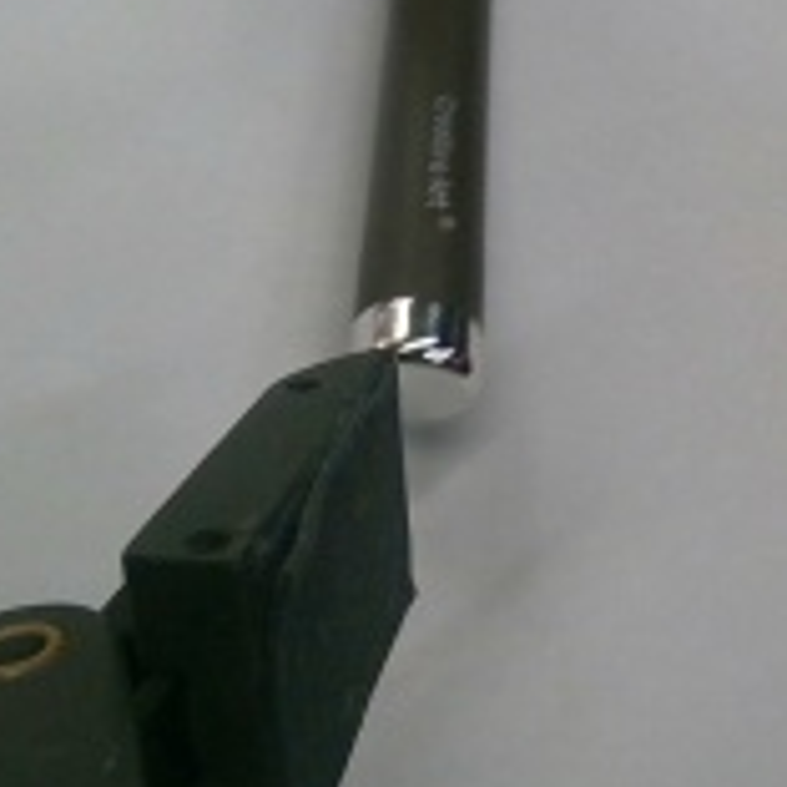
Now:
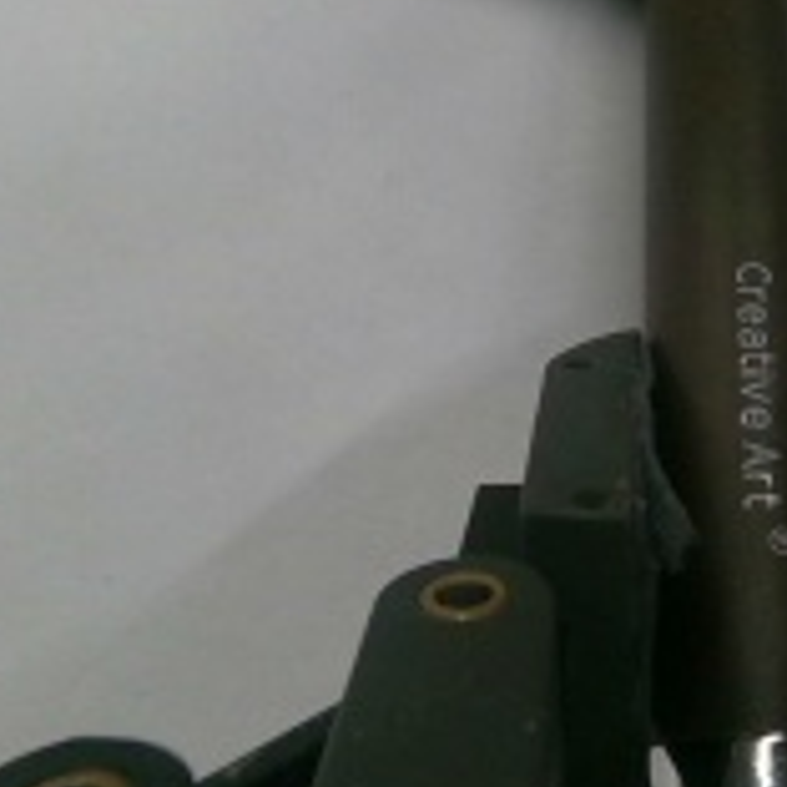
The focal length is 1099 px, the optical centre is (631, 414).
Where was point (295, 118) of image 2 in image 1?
out of view
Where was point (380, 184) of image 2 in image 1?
[213, 33]
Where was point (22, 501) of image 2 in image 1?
out of view
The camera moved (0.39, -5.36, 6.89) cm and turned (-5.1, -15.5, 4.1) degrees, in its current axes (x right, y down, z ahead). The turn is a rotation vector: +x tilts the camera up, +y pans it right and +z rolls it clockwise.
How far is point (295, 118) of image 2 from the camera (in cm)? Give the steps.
In image 1: out of view, so can't triangulate
Depth ≈ 13.2 cm
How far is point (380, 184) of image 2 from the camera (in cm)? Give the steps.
In image 1: (213, 33)
Lens distortion: small
Corrected for the turn = (213, 33) rotated by (5.1, 15.5, -4.1) degrees = (492, -31)
Parallax in y = -31 − 184 = -215 px
Pixels from centre = -31 − 414 = -445 px
Depth = (focal length × move down − pixels from centre × move ahead) ÷ parallax = (1099 × (-5.36) − (-445) × 6.89) ÷ (-215) = (-5890.64 − (-3066.05)) ÷ (-215) = -2824.59 ÷ (-215) = 13.1 cm
